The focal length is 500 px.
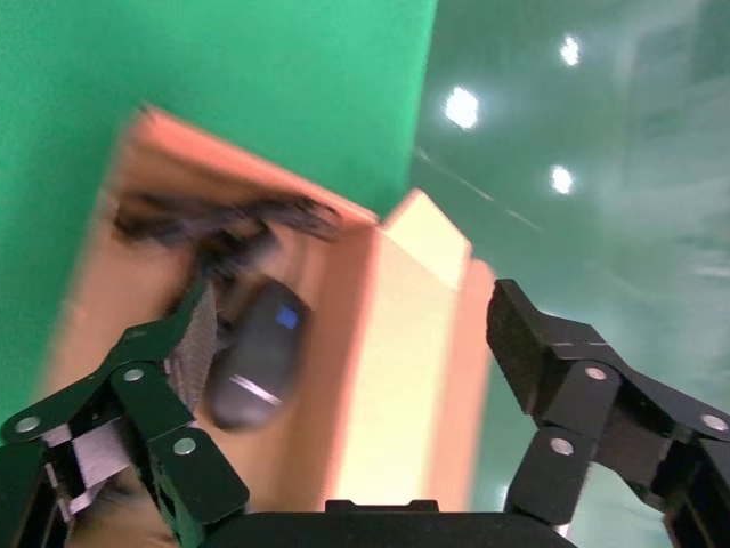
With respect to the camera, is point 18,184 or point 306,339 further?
point 306,339

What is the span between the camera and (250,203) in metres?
0.35

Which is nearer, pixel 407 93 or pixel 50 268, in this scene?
pixel 50 268

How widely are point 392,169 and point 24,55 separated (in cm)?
29.6

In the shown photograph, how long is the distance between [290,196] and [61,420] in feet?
0.88

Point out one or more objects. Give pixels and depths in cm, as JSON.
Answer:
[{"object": "mouse", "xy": [261, 353], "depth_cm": 35.1}]

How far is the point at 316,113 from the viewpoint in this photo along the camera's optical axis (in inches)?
16.16

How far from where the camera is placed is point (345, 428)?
35.4 cm

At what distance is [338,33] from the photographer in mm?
434

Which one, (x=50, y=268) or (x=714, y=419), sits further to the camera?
(x=50, y=268)

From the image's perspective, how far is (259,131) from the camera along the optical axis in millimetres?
374

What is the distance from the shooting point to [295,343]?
14.83 inches

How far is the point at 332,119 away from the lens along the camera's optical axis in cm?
42.1

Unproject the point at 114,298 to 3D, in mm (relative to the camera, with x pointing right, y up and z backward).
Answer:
(-155, -15, -296)

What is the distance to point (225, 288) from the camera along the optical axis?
0.34 meters

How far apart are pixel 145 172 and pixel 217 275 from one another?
0.268ft

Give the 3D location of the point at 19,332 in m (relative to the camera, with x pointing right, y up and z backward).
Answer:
(-0.194, -0.033, -0.263)
